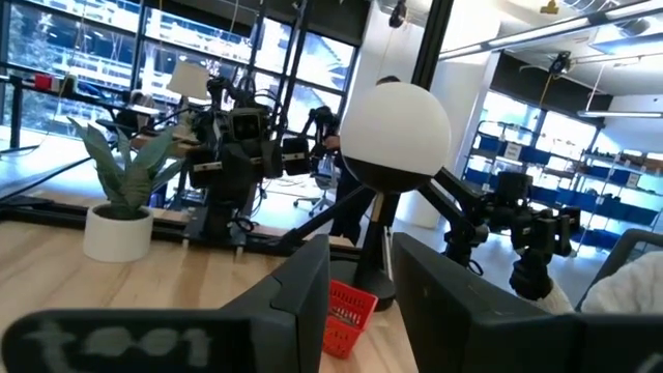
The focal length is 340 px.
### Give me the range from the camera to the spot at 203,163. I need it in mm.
Looks like 514 mm.

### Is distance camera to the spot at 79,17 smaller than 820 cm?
yep

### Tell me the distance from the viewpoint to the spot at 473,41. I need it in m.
The spot at 473,41 sits about 4.01 m away.

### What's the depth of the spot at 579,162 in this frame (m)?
It's about 4.74 m away.

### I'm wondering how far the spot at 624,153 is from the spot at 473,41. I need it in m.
Somewhere around 2.72 m.

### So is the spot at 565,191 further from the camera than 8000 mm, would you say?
nope

